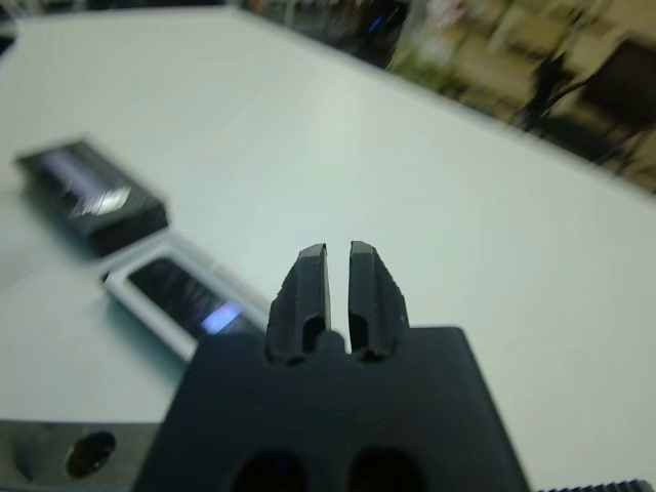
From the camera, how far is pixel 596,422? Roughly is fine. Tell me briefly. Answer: 0.19 metres or so.
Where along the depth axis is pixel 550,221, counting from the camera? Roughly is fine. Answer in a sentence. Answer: The depth is 0.34 metres.
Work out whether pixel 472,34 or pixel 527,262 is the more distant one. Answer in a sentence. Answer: That's pixel 472,34.
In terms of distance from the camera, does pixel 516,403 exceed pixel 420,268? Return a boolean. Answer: false
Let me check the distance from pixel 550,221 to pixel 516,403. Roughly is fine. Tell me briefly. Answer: 0.24 metres
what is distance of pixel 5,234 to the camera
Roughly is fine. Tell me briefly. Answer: Estimated at 0.20 metres.
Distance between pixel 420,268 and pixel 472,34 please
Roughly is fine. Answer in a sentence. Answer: They're about 2.89 metres apart.
